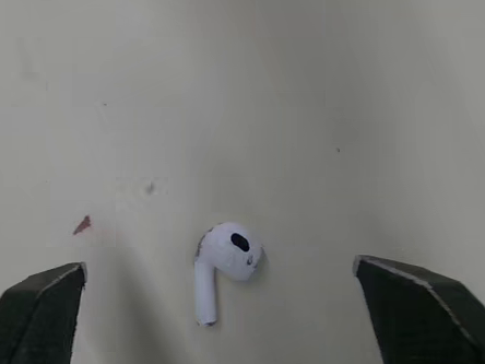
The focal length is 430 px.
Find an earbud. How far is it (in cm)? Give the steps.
Pixel: (225, 254)
Endpoints: (194, 297), (247, 231)
Span in the image = √((247 - 194)² + (297 - 231)²) = 85 px
Real span ≈ 2.5 cm
Distance from the camera = focal length · real span / span in the image = 430 · 2.5 / 85 = 12.6 cm
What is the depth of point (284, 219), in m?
0.12
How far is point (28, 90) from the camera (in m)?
0.13
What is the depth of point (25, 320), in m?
0.07
